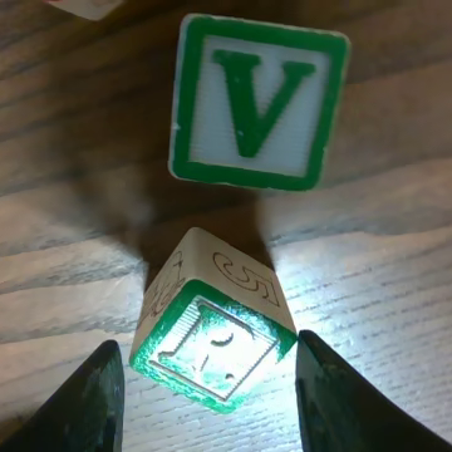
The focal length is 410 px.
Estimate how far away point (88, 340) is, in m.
0.131
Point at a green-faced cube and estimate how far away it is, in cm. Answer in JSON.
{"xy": [216, 328], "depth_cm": 9.0}
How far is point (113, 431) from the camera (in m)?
0.084
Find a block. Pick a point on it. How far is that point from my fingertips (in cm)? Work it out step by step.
Where the fingertips would meet: at (198, 373), depth ~ 9.5 cm
Block: at (260, 70), depth ~ 7.3 cm
Forward = object depth - fingertip depth = 7.3 - 9.5 = -2.2 cm
Right of the fingertips ~ 1.1 cm
Down from the fingertips ~ -6.2 cm
Total distance = sqrt(forward**2 + right**2 + down**2) = sqrt((-2.2)**2 + 1.1**2 + (-6.2)**2) = 6.7 cm
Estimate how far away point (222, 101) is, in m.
0.075
